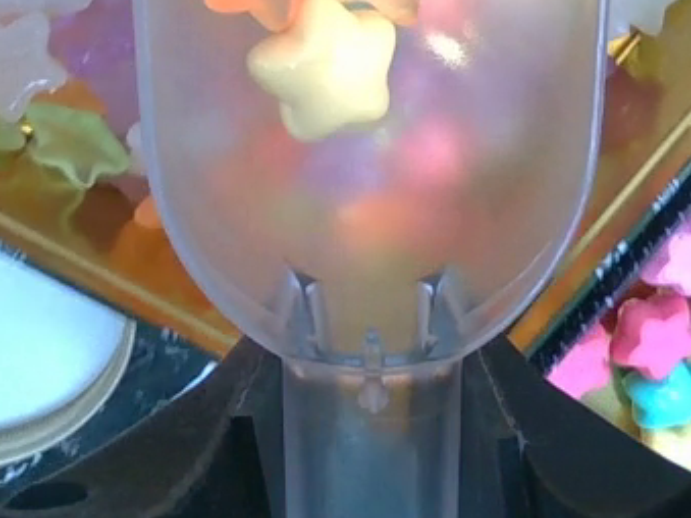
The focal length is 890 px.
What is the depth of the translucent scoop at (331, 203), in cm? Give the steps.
Real size: about 5.6 cm
Edge pixels: (157, 203), (581, 203)
Size in pixels = 581 - 157 = 424 px
Depth = focal length * real size / size in pixels = 890 * 5.6 / 424 = 11.8 cm
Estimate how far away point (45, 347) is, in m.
0.21
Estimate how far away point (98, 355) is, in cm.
21.4
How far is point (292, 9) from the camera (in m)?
0.11
